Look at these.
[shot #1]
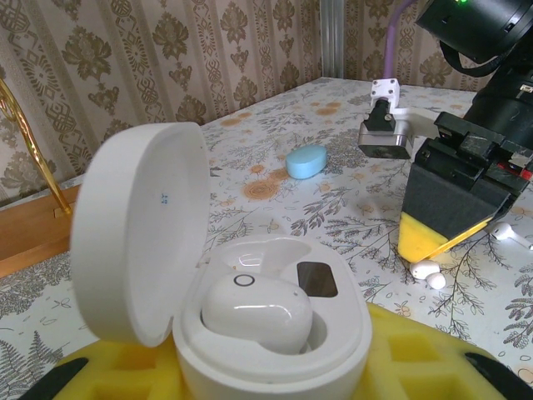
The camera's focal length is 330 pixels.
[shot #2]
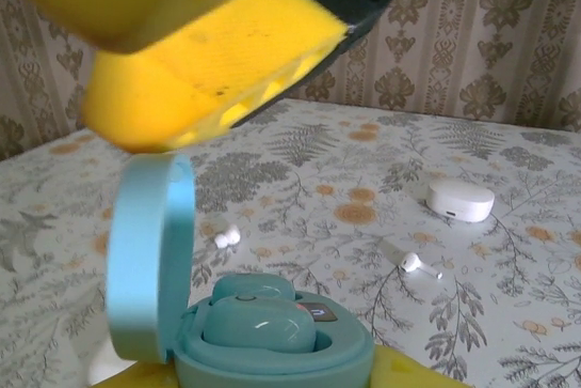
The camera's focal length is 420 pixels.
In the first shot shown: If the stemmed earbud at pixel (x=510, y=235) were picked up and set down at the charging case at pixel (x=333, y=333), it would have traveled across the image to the left.
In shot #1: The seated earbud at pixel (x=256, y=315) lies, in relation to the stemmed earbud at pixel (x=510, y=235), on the left side of it in the image.
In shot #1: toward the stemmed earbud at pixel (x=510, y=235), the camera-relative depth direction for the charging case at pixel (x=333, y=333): farther
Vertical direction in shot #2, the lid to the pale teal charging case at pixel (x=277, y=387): down.
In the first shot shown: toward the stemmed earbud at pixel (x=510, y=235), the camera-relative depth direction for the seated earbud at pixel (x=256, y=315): farther
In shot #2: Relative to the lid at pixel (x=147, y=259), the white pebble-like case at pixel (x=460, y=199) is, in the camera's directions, 0.191 m to the right, 0.026 m up and 0.316 m forward.
